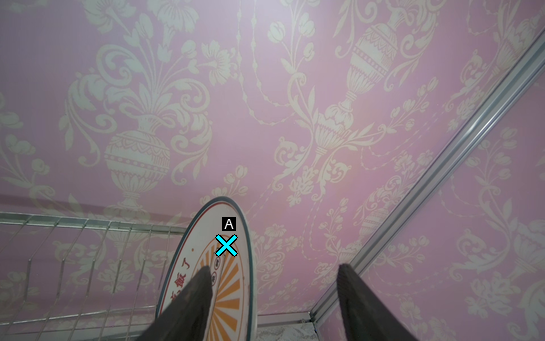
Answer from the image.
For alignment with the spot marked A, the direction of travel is left.
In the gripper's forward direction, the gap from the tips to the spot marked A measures 82 mm.
